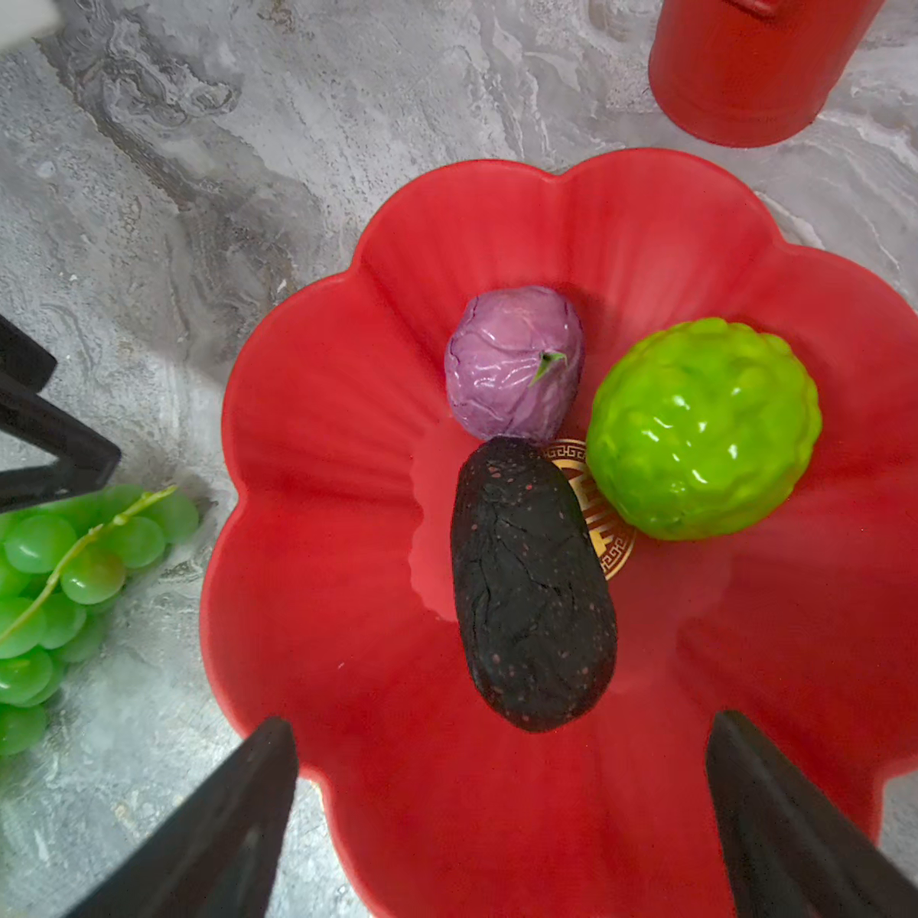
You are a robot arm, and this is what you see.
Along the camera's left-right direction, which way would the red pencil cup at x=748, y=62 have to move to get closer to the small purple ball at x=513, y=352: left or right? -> Left.
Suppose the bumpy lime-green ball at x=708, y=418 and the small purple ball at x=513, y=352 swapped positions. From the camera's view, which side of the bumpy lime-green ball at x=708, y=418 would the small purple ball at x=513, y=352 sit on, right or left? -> Right.
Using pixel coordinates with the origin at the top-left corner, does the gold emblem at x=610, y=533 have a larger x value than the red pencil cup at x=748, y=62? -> No.
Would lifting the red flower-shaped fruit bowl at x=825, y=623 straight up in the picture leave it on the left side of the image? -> No.
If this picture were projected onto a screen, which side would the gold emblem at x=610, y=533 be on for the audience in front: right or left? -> Right.
